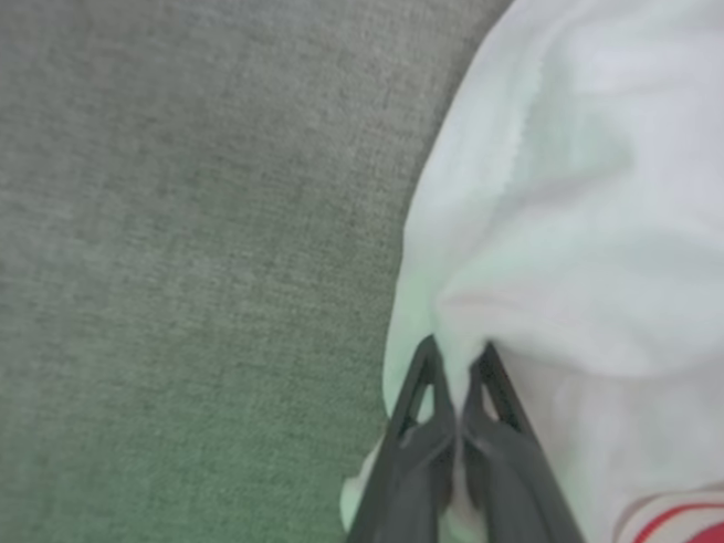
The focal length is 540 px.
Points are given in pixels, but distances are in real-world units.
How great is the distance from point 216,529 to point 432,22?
111 millimetres

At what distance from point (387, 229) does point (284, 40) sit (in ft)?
0.139

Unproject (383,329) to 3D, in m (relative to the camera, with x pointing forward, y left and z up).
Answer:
(0.111, -0.004, -0.012)

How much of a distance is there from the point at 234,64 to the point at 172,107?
0.014m

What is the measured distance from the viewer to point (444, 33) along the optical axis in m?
0.113

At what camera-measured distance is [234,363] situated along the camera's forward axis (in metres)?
0.110

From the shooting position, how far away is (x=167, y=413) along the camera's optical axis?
0.109m

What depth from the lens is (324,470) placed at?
111 millimetres

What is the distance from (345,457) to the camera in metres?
0.112

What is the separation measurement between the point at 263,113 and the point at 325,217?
0.023 m

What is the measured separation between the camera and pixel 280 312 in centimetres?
11.0

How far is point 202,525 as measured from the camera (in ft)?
0.361

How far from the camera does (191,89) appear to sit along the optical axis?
0.109 m

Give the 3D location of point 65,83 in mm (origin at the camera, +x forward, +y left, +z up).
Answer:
(108, 53, 34)

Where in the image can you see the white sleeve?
(639, 218)
